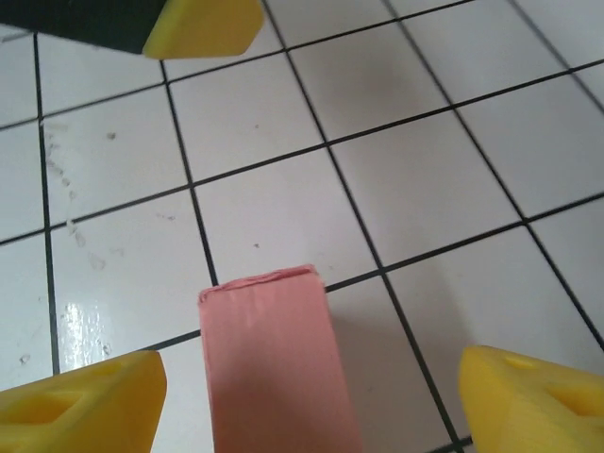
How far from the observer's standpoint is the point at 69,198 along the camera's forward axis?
0.26 metres

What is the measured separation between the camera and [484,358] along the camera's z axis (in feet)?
0.27

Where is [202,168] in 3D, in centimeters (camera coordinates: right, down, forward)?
(-7.0, -4.4, 26.4)

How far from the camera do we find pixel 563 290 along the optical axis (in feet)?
0.73

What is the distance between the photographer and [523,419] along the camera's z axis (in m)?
0.07

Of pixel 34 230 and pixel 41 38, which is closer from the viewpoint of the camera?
pixel 34 230

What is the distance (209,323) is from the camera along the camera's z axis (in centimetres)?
11.9

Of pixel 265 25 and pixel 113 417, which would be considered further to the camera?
pixel 265 25

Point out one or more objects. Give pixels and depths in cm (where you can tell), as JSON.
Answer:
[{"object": "worktop", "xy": [90, 321], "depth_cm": 22.4}, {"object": "paper box", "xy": [272, 363]}]

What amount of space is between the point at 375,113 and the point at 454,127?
5.8cm

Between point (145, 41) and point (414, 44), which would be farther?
point (414, 44)

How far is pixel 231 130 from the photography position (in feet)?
0.91

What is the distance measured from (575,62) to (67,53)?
0.41 m

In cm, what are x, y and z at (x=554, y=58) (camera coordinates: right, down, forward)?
(20.0, -13.6, 29.2)

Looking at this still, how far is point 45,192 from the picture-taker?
0.855 feet

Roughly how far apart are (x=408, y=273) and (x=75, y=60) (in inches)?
12.47

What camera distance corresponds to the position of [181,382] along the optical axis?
20.8cm

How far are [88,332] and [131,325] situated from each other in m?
0.03
